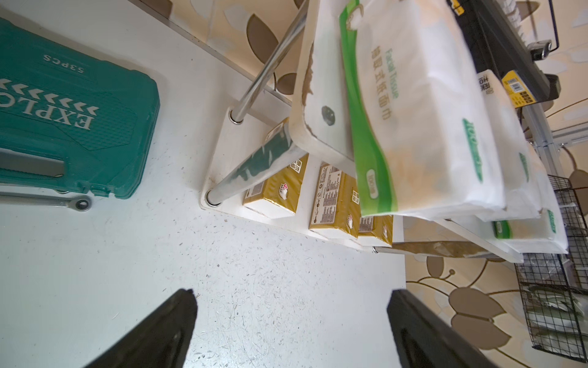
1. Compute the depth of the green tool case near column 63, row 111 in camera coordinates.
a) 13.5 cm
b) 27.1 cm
b
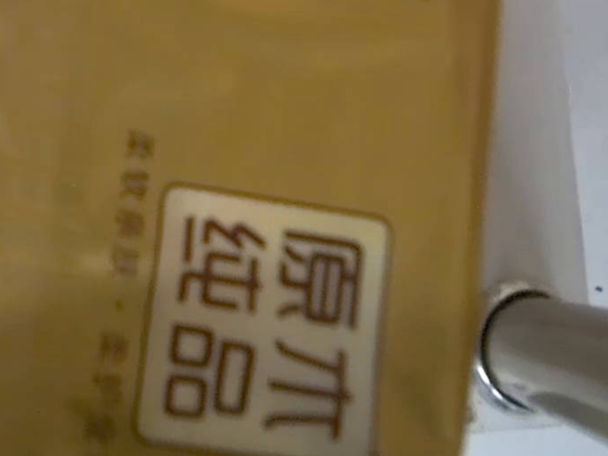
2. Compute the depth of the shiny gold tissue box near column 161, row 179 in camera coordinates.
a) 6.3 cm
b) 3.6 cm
a
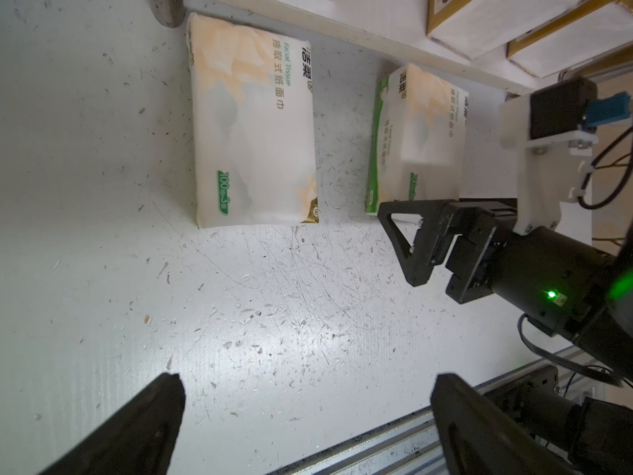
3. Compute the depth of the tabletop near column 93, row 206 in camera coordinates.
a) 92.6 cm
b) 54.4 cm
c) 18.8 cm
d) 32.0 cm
c
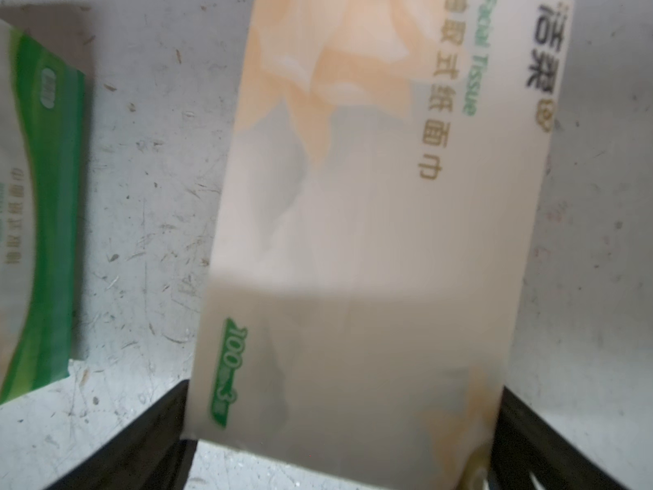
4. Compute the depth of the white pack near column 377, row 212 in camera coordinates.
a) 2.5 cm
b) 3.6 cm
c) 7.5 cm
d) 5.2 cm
c
